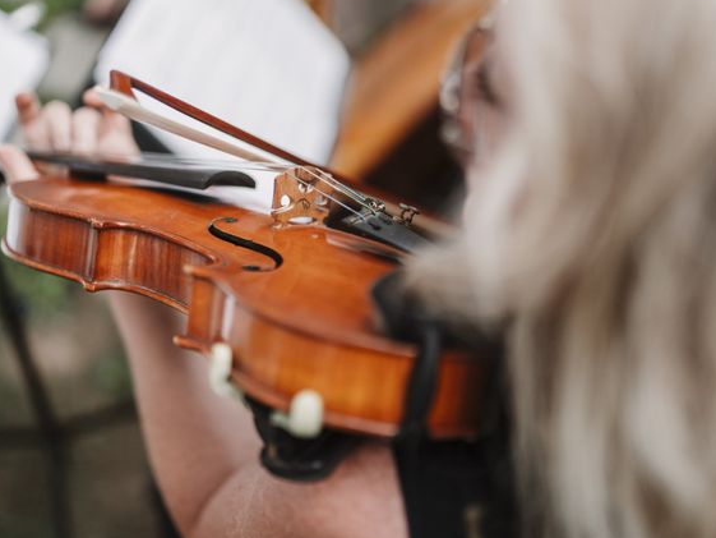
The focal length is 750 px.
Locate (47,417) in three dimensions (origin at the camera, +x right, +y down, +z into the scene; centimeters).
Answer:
(-46, 22, 111)

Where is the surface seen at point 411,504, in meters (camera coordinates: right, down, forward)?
(0.03, 0.14, 0.45)

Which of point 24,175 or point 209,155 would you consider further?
point 209,155

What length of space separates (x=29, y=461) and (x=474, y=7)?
4.64 feet

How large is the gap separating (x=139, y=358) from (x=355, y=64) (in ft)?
3.86

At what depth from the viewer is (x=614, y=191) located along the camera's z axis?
1.20 feet

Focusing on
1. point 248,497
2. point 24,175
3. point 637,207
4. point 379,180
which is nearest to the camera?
point 637,207

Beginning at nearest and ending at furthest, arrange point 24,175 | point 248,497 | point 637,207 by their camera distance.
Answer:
point 637,207 → point 248,497 → point 24,175

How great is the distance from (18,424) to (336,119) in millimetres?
740

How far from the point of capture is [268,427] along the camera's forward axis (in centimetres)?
41

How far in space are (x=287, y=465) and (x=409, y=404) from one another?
0.08m

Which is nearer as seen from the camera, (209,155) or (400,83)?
(209,155)

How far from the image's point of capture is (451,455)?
1.49ft

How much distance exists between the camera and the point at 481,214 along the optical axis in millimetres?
379

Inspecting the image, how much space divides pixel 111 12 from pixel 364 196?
130 centimetres

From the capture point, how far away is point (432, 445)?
17.8 inches

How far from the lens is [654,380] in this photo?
380 mm

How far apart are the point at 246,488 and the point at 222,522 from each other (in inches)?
1.6

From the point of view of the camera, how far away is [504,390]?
0.42 meters

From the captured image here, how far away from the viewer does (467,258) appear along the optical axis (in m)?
0.39

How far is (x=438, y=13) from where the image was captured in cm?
190

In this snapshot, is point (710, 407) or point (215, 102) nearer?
point (710, 407)

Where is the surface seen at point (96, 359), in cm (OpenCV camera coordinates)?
(-48, 17, 137)
